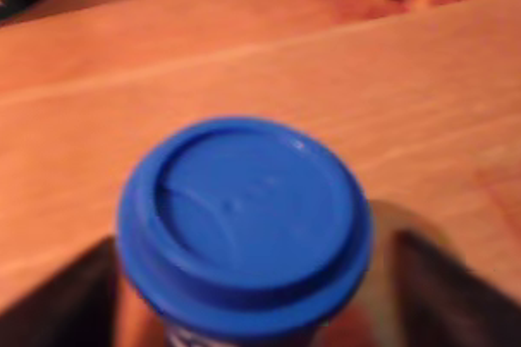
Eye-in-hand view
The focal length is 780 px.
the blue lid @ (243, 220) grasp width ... 4 centimetres
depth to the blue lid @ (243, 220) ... 11 centimetres
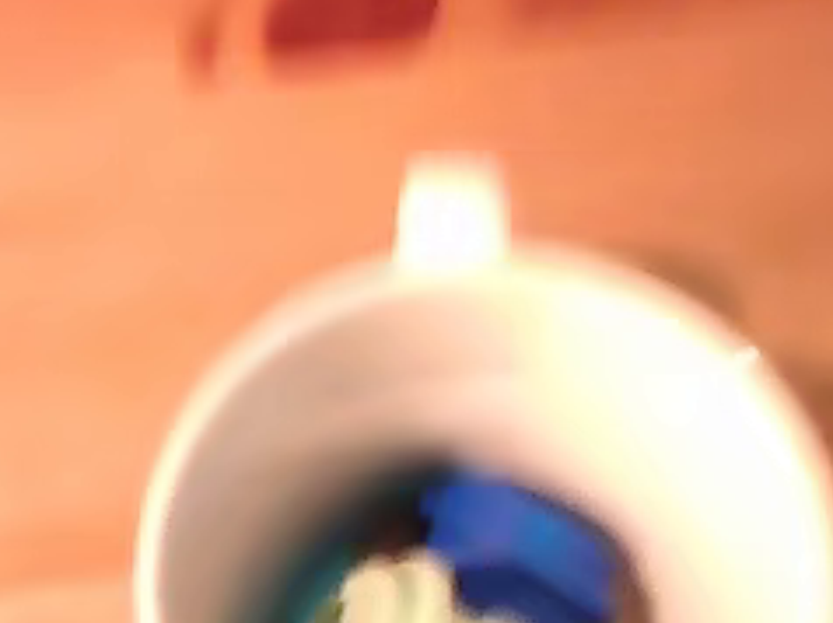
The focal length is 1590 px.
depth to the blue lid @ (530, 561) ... 23 centimetres
